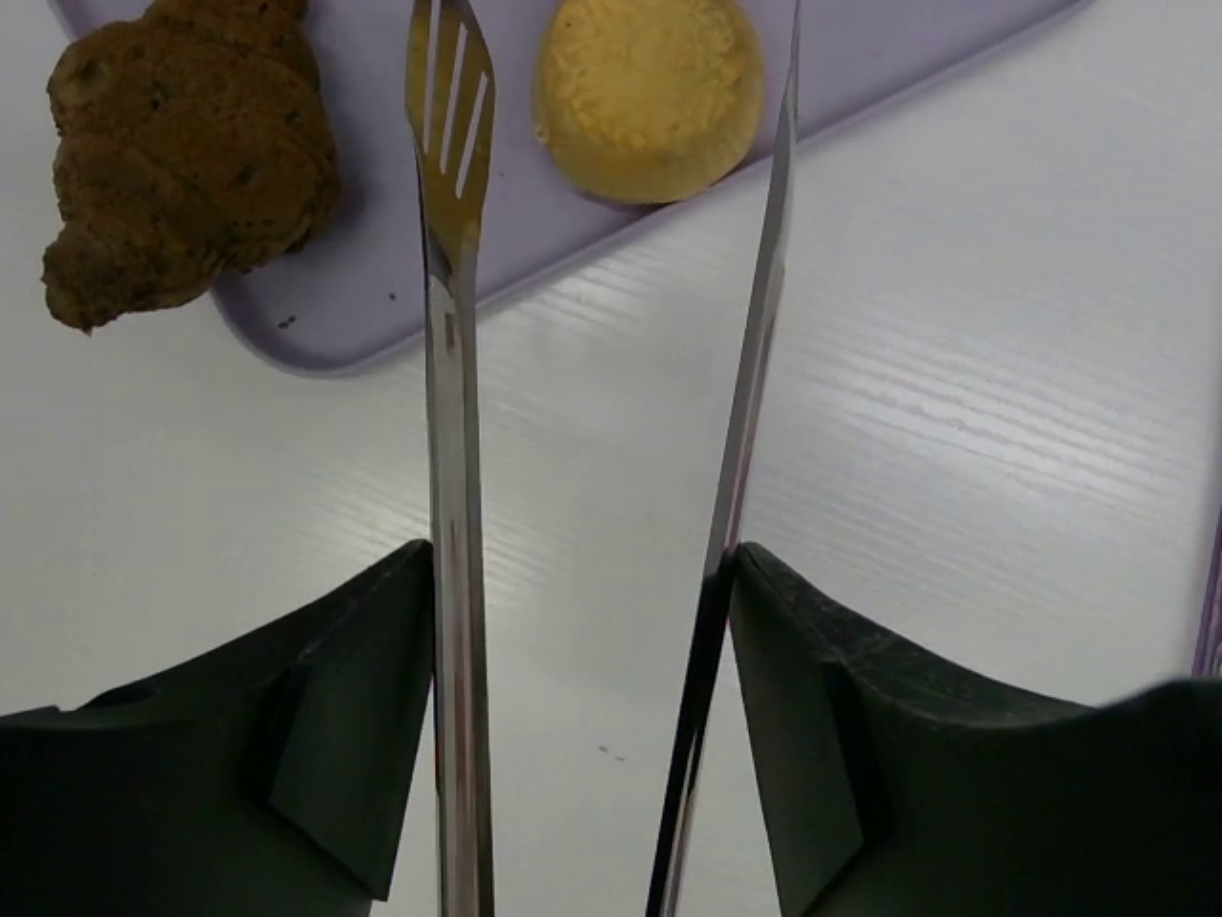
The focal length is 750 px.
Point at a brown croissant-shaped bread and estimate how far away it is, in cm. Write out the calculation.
Pixel: (182, 163)
Opposite edges: (54, 181), (326, 124)
Span in pixels = √((326 - 54)² + (181 - 124)²) = 278 px
Physical span ≈ 6.9 cm
Distance from the camera = focal length · physical span / span in pixels = 750 · 6.9 / 278 = 18.6 cm
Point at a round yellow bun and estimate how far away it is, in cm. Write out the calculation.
Pixel: (650, 94)
Opposite edges: (531, 102), (762, 102)
Span in pixels = 762 - 531 = 231 px
Physical span ≈ 6.5 cm
Distance from the camera = focal length · physical span / span in pixels = 750 · 6.5 / 231 = 21.1 cm
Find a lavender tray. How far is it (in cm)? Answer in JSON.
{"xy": [365, 287], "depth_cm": 24.7}
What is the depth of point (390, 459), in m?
0.260
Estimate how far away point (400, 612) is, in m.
0.121
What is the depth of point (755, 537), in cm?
26.0
